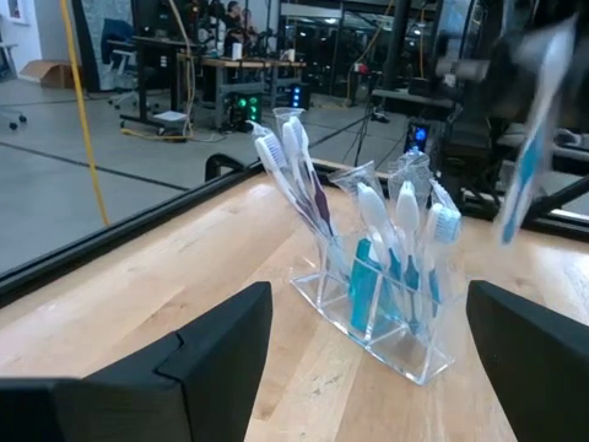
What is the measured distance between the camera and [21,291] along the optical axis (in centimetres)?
38.4

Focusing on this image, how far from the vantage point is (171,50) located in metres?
3.638

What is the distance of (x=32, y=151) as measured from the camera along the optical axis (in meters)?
2.995

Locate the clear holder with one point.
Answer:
(377, 324)

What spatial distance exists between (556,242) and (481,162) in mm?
173

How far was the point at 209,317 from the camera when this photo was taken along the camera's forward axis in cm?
8.3

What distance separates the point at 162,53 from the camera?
3674mm

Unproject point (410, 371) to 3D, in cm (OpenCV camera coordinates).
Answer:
(9.8, 12.7, 32.5)

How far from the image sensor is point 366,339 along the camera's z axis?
352 mm

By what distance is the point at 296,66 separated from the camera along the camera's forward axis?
3.744 metres

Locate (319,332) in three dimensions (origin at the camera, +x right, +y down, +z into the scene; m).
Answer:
(0.024, 0.102, 0.364)

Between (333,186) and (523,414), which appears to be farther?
(333,186)

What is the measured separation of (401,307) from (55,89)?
5.754 metres

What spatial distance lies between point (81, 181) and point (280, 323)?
2621 millimetres

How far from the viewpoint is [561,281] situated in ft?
1.558

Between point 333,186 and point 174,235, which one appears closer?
point 174,235

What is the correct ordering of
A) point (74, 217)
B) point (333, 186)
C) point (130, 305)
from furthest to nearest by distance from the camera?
1. point (74, 217)
2. point (333, 186)
3. point (130, 305)

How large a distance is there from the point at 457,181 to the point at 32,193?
2.466m
